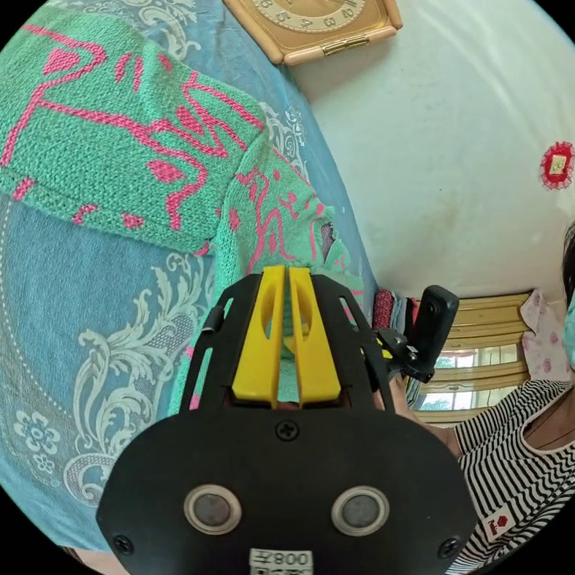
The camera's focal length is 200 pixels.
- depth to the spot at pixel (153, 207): 5.3 inches
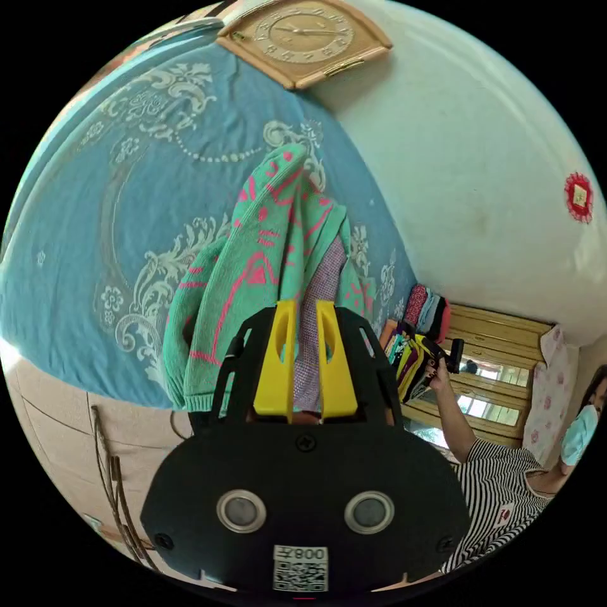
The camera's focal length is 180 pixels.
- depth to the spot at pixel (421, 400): 60.3 inches
